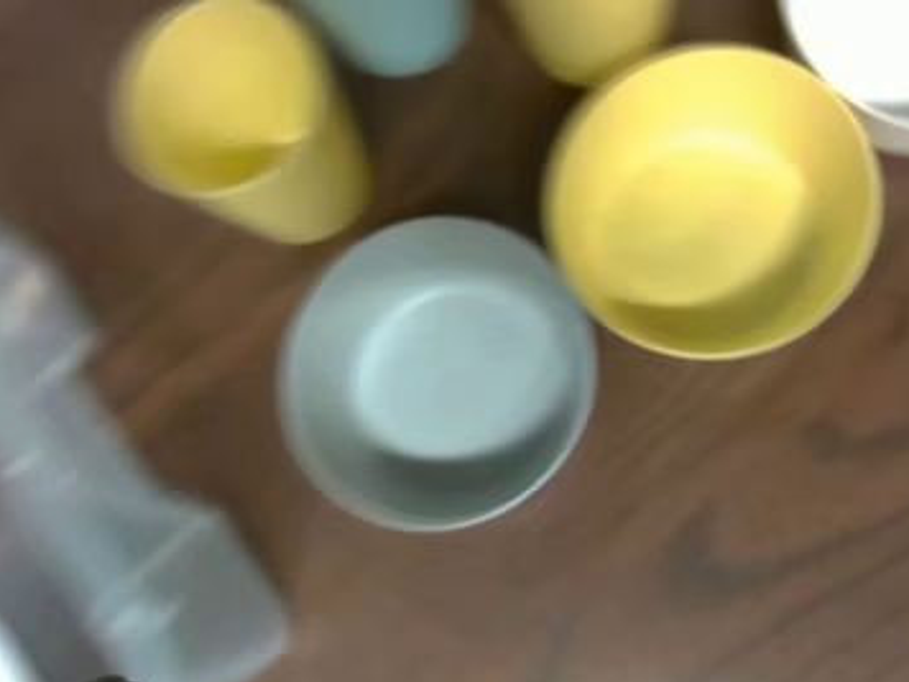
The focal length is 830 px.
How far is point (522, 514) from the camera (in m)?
0.35
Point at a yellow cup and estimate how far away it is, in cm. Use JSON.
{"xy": [716, 187], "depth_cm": 34.7}
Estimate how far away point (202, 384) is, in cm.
37.7
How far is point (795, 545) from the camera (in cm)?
32.9
